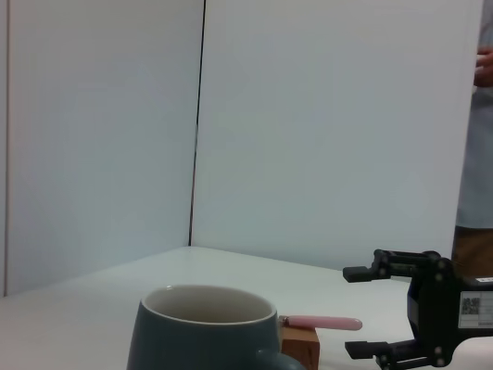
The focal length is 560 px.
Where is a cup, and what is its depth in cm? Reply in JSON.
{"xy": [206, 366], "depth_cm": 28.5}
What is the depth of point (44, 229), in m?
0.636
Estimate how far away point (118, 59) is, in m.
0.708
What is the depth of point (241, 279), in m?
0.743
